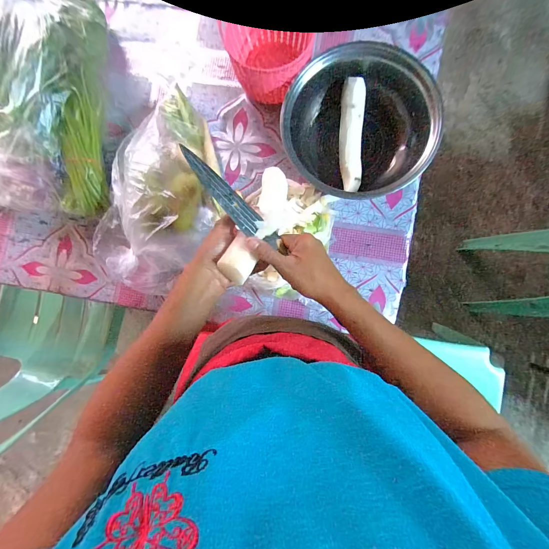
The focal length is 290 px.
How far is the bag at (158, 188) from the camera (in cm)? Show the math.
Endpoints: (206, 122), (104, 269)
Actual span ≈ 35.4 cm
Apparent span = sqrt((206 - 104)^2 + (269 - 122)^2) = 179 px
Distance = focal length * actual span / apparent span = 290 * 35.4 / 179 = 57.4 cm
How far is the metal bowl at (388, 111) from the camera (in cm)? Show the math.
Endpoints: (280, 120), (443, 120)
Actual span ≈ 31.6 cm
Apparent span = 443 - 280 = 163 px
Distance = focal length * actual span / apparent span = 290 * 31.6 / 163 = 56.2 cm
